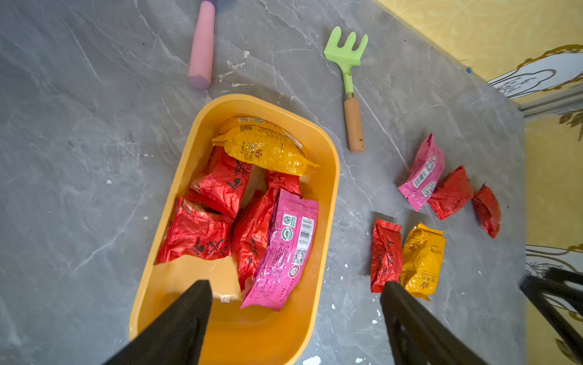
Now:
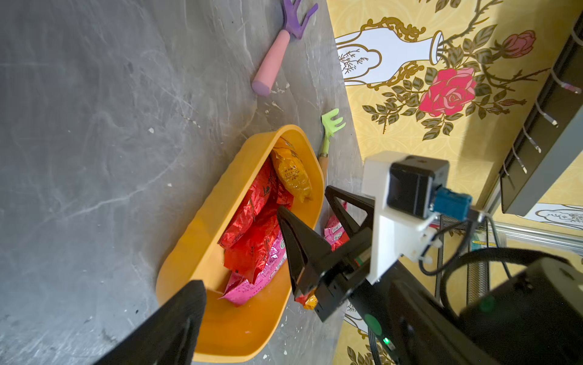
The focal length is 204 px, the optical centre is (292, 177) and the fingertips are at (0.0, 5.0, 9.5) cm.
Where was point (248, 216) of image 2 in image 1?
[202, 222]
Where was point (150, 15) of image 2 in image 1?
[67, 95]
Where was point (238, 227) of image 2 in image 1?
[189, 238]
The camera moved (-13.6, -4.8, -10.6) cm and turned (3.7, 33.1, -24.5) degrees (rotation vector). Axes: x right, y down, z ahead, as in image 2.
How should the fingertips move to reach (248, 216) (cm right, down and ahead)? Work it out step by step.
Same point in image 1: (202, 222)
Lens distortion: small
Without the rotation = (202, 222) rotated by (-3.7, -33.1, 24.5) degrees = (-49, 163)
Disparity in x = -49 - 248 = -297 px
Pixels from centre = -49 - 292 = -341 px
Depth = (focal length * move right - pixels from centre * move ahead) / disparity = (204 * (-13.6) - (-341) * (-10.6)) / (-297) = (-2774.4 - 3614.6) / (-297) = -6389 / (-297) = 21.5 cm
Right of the camera ~ -4.7 cm
Down from the camera ~ 3.9 cm
Offset = (right, down, depth) - fingertips = (-4.7, 3.9, 21.5) - (0.0, 5.0, 9.5) = (-4.7, -1.1, 12.0) cm
Between the fingers? no
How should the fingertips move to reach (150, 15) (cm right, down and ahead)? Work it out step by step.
Same point in image 1: (67, 95)
Lens distortion: small
Without the rotation = (67, 95) rotated by (-3.7, -33.1, 24.5) degrees = (-439, -348)
Disparity in x = -439 - 150 = -589 px
Pixels from centre = -439 - 292 = -731 px
Depth = (focal length * move right - pixels from centre * move ahead) / disparity = (204 * (-13.6) - (-731) * (-10.6)) / (-589) = (-2774.4 - 7748.6) / (-589) = -10523 / (-589) = 17.9 cm
Right of the camera ~ -12.6 cm
Down from the camera ~ -13.4 cm
Offset = (right, down, depth) - fingertips = (-12.6, -13.4, 17.9) - (0.0, 5.0, 9.5) = (-12.6, -18.4, 8.4) cm
Between the fingers? no
